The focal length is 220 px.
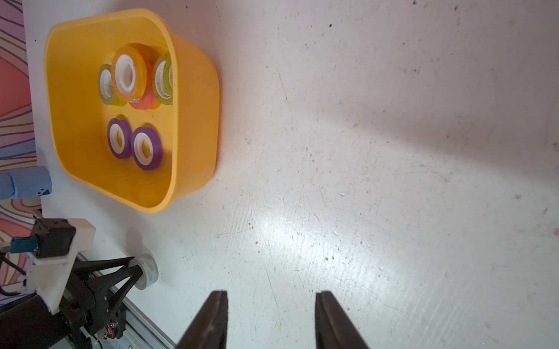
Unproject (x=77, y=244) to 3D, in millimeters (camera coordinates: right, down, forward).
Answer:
(-232, 75, 250)

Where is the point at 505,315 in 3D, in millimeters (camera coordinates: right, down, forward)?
(151, 88, 148)

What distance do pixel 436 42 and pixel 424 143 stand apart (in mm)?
61

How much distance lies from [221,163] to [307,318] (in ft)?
0.572

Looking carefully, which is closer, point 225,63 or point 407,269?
point 407,269

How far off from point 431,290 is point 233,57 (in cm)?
25.5

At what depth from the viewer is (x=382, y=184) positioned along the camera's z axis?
0.569 feet

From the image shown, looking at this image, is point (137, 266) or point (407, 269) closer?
point (407, 269)

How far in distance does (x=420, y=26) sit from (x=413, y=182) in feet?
0.324

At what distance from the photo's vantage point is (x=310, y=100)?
0.626 ft

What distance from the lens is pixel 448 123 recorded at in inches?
5.91

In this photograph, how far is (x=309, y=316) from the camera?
21.8cm

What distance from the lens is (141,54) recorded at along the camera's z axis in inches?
9.72

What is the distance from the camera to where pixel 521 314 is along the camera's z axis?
0.145 m

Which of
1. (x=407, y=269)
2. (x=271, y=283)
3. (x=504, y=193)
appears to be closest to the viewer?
(x=504, y=193)

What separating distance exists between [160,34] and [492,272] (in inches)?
12.72

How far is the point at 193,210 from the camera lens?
0.276 meters

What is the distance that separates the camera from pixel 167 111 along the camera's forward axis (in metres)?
0.274

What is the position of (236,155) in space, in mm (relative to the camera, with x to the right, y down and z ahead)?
(-46, -19, 234)

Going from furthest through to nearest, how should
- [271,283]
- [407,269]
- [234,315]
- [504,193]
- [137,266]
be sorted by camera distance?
[137,266]
[234,315]
[271,283]
[407,269]
[504,193]

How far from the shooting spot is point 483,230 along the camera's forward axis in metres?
0.148

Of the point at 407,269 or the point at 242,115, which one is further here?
the point at 242,115
